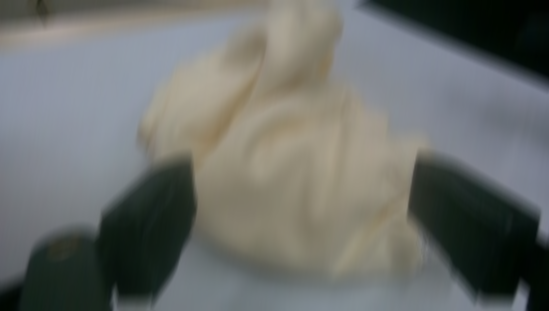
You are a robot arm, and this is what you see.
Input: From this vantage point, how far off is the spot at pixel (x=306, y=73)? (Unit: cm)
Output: ~20.5 cm
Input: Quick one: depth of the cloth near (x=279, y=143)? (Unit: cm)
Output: ~16.6 cm
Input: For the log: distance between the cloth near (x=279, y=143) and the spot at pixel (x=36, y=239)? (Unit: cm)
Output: ~15.2 cm
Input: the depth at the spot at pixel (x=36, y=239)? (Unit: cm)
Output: ~16.3 cm
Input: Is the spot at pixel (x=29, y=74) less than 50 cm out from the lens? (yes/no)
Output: Yes
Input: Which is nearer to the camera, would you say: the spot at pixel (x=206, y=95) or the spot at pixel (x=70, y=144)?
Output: The spot at pixel (x=206, y=95)
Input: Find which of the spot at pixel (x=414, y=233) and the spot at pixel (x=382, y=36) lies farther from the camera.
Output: The spot at pixel (x=382, y=36)
